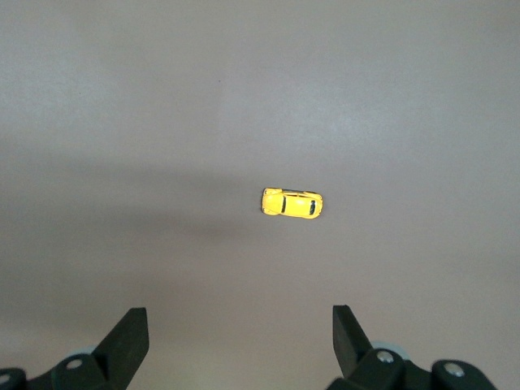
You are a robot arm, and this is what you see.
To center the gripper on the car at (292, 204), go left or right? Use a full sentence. To line up with the car at (292, 204), the gripper must shift right.
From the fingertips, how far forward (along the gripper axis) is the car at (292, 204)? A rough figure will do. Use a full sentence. Ignoring sideways offset, the car at (292, 204) is ahead of the fingertips along the approach axis by 36 cm.
